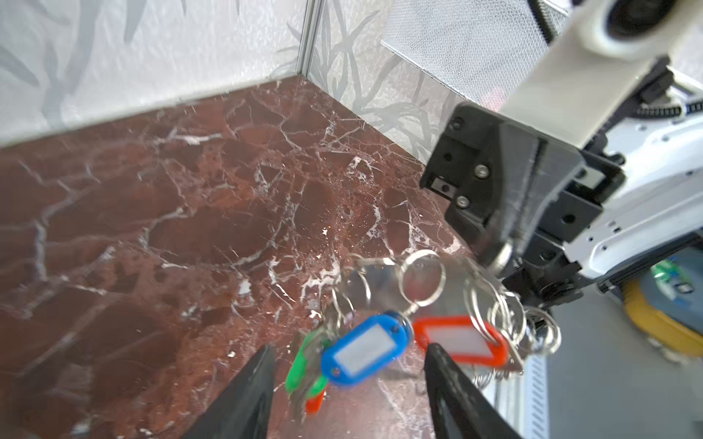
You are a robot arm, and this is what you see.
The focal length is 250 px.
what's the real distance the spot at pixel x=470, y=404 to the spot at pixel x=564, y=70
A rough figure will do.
I get 6 inches.
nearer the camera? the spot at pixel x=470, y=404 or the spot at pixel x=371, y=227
the spot at pixel x=470, y=404
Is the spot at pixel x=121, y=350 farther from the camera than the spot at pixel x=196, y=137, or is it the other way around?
The spot at pixel x=196, y=137, by depth.
